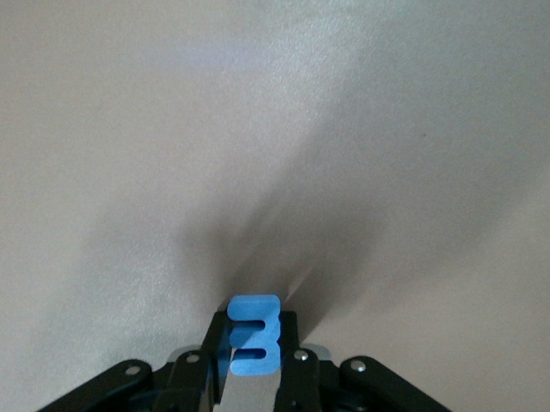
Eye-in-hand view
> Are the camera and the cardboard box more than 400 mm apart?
I can't spot any cardboard box.
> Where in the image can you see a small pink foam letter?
I can't answer that: there isn't a small pink foam letter in the photo.
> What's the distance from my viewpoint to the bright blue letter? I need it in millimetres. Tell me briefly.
Around 152 mm.
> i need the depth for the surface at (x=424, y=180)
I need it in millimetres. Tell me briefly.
Close to 150 mm.
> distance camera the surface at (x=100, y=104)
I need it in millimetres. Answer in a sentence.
The surface at (x=100, y=104) sits about 144 mm away.
